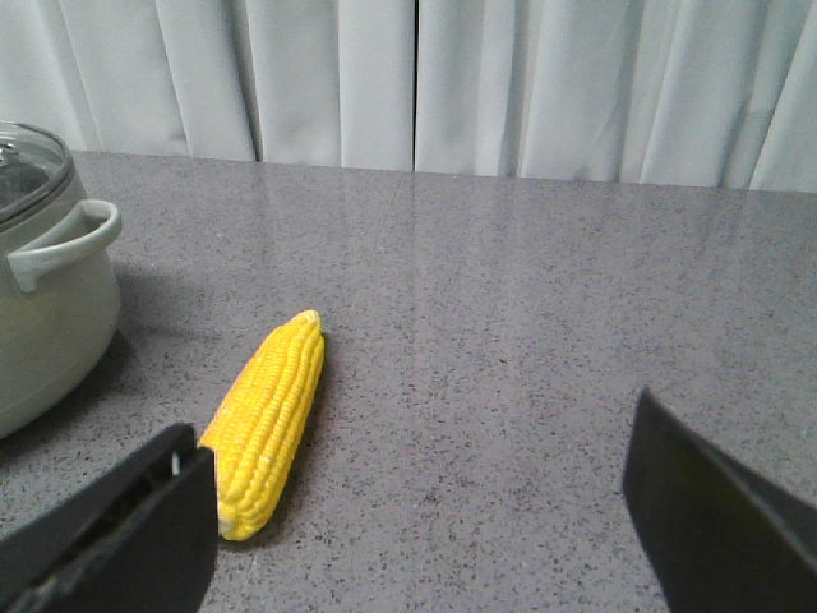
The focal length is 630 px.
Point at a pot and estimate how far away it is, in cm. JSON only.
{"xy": [58, 281], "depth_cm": 36.6}
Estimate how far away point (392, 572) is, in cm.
31.4
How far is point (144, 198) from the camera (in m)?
0.693
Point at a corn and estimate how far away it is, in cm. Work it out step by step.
Pixel: (253, 433)
Edges: (219, 407), (300, 435)
Size in the image = sqrt((300 - 219)**2 + (435 - 407)**2) = 86 px
True size ~ 4.7 cm
Distance = focal length * true size / size in the image = 630 * 4.7 / 86 = 34.4 cm
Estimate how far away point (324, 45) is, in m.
0.719
